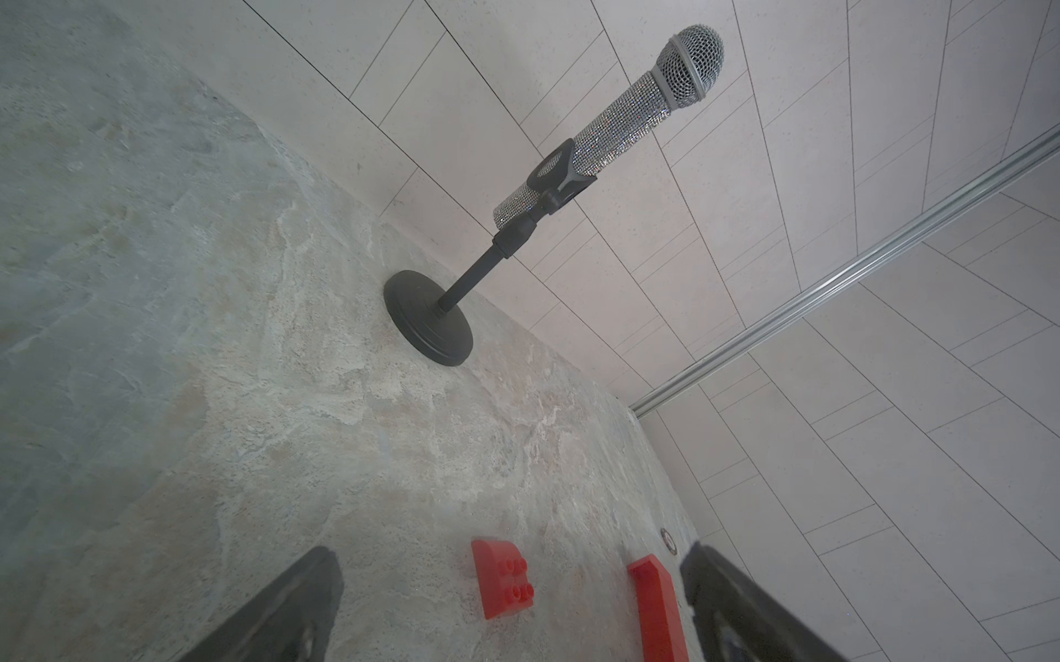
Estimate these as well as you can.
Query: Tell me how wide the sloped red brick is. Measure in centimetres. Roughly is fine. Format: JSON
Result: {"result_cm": 3}
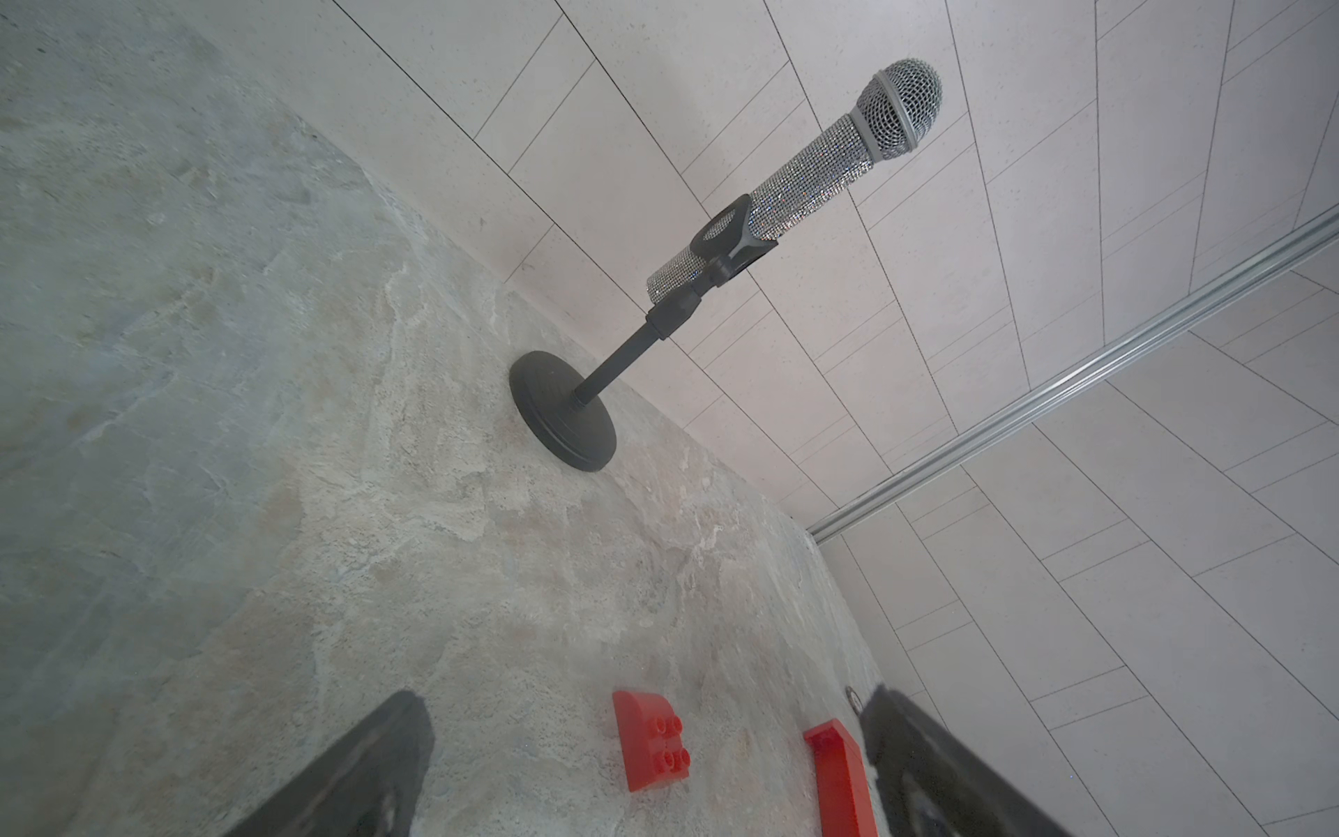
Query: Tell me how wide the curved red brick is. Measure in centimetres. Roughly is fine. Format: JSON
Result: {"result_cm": 4}
